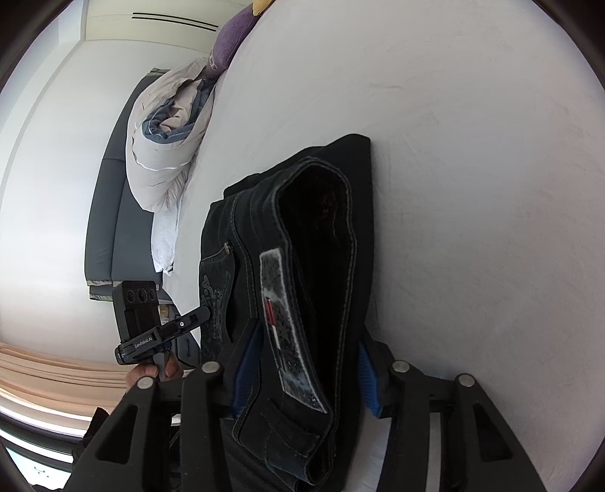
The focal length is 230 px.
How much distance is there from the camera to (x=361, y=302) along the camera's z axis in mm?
105

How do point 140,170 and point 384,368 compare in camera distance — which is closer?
point 384,368

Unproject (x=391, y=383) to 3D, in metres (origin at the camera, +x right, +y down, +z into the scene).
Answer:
(0.030, 0.042, 0.068)

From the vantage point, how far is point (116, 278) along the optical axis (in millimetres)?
1032

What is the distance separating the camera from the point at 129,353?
0.740ft

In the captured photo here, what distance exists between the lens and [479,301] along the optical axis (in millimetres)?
69

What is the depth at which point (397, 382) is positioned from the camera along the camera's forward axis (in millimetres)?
66

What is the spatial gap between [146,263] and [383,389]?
4.709 feet

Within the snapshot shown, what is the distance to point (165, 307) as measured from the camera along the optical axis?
4.089 feet

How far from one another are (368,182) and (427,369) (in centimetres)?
9.3

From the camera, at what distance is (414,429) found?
44 mm

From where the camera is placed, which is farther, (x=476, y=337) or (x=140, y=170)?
(x=140, y=170)

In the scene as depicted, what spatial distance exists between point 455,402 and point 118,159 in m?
1.723

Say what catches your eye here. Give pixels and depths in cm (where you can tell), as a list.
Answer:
- jeans (313,242)
- purple pillow (230,34)
- dark headboard (106,211): 100.5 cm
- rolled grey-white duvet (170,136): 58.5 cm

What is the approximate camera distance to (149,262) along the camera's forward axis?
1155 millimetres

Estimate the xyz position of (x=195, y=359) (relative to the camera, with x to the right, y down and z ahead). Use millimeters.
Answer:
(-658, 598, 1222)

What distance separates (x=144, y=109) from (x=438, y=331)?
1106 mm

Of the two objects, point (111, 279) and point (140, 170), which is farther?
point (111, 279)
